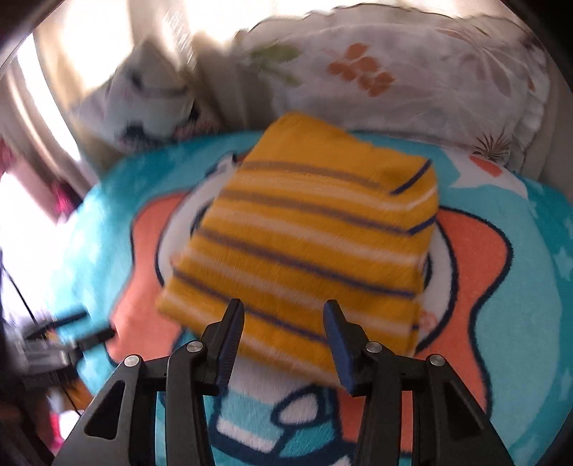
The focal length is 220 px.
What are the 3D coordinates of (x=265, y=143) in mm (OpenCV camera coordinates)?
(-20, -112, 221)

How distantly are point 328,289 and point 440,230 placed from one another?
14.6cm

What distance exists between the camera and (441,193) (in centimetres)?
20.5

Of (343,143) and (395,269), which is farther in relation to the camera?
(343,143)

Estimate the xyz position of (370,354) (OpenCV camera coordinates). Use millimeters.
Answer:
(32, 40, 70)

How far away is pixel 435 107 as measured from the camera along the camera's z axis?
0.192 metres

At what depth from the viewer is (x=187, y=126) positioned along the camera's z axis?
1.201 feet

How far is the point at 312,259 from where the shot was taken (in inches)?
5.67

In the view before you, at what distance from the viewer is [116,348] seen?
7.53 inches

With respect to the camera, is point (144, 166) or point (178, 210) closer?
point (178, 210)

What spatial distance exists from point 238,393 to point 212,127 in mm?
462

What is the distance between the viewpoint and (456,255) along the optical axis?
0.165 metres

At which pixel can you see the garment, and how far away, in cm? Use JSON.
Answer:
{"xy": [312, 233], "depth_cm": 14.9}

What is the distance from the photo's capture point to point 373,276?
0.129m

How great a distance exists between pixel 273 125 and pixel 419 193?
0.626 ft

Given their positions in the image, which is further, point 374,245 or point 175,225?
point 175,225

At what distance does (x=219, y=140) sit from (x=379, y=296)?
391 mm

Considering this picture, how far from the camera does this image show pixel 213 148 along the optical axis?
0.367 meters
